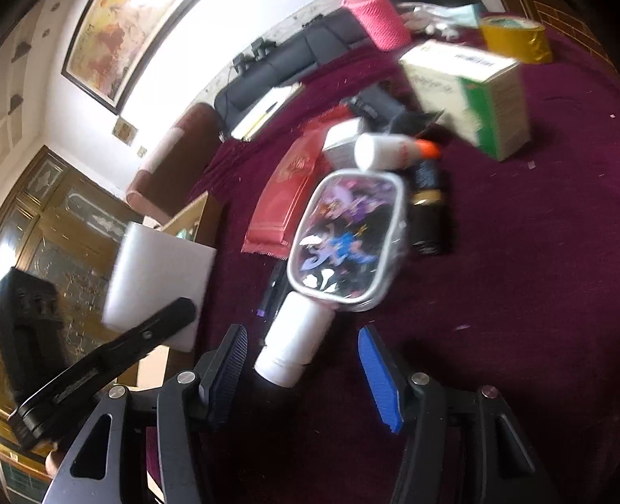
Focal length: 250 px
At what distance from the camera does the green-white box at (474,100) appear, in cm?
Approximately 11.4 cm
Order the red packet at (288,191) and the cartoon-print pouch at (345,240) by distance to the camera: which is closest?
The cartoon-print pouch
What's the range from the camera to the white bottle at (296,342), in cm?
Approximately 14.4 cm
What distance is the black tube at (427,213) from the camera at, in cm?
Approximately 14.3 cm
